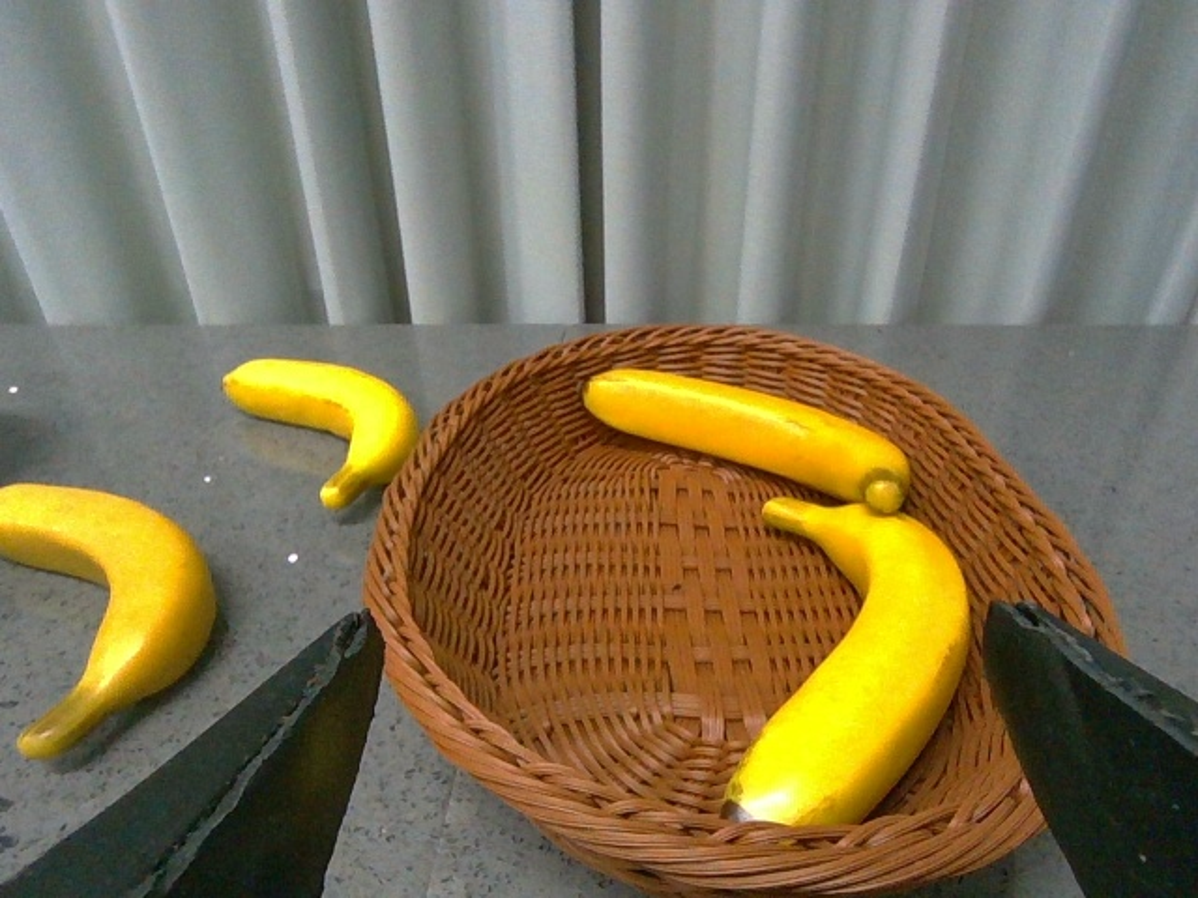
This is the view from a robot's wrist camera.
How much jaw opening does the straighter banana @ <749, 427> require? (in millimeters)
About 38mm
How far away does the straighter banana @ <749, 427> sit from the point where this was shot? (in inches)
About 15.1in
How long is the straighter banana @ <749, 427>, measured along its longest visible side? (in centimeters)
About 17.5cm
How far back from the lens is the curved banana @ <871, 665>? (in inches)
About 9.5in
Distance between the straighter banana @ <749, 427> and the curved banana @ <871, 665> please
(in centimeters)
About 16.6cm
